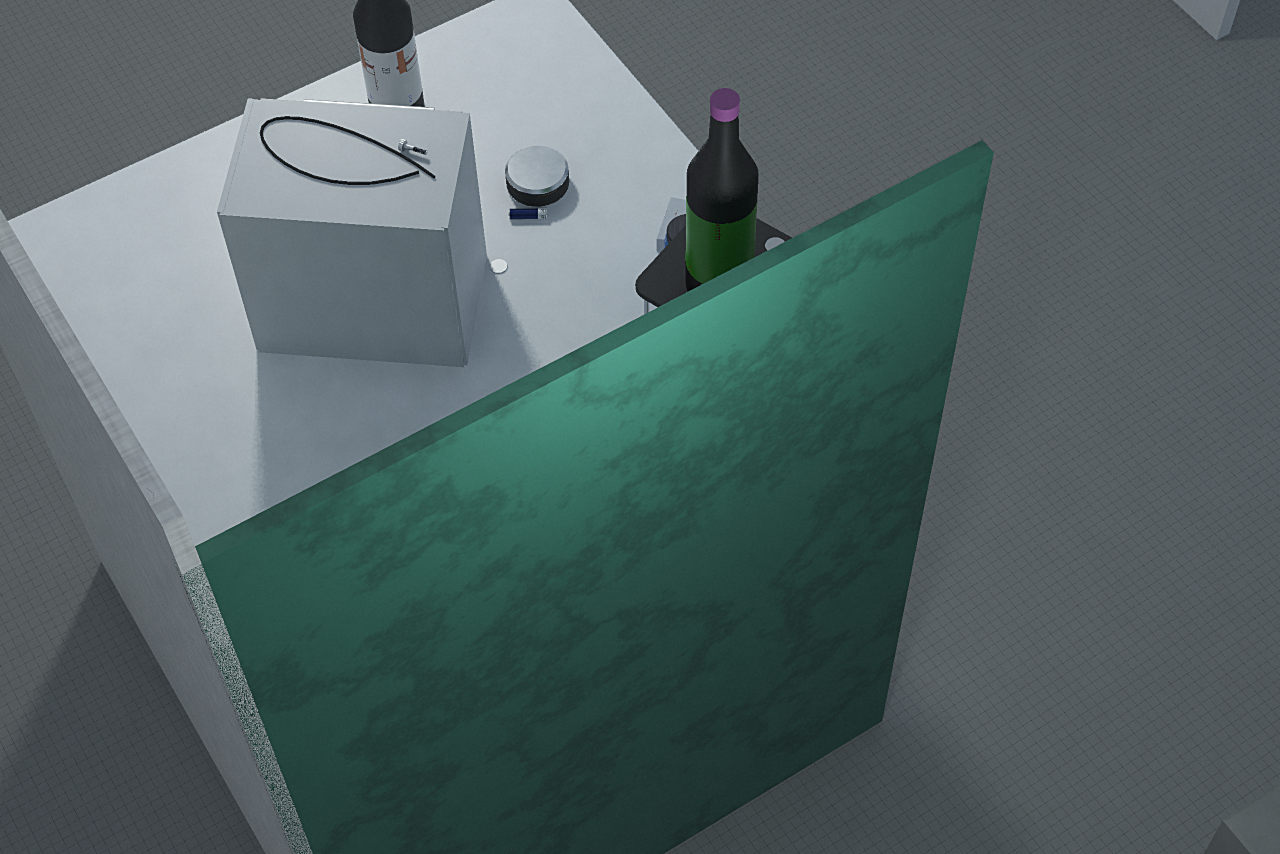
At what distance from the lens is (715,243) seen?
2199 mm

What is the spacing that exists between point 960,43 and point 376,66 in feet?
5.578

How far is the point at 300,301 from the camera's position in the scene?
2.524 metres

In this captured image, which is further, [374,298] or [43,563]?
[43,563]

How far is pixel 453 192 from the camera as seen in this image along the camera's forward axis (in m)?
2.409

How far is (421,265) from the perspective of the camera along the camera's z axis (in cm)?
243.9

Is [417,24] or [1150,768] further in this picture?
[417,24]

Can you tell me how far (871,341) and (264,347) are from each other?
80.3 centimetres

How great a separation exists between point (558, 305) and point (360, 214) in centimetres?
35.7

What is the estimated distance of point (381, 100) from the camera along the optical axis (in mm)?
2785

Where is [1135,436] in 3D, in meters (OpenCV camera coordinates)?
(0.859, 0.016, 3.563)

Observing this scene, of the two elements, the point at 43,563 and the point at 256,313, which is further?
the point at 43,563

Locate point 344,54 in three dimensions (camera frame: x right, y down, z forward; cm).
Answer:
(-58.8, -74.1, 408.9)

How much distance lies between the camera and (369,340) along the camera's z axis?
2579mm

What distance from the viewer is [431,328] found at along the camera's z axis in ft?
8.346

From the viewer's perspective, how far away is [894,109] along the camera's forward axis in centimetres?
398.9

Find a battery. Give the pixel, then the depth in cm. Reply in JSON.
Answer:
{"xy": [528, 213], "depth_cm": 272.9}

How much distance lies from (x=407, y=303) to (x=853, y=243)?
0.640 metres
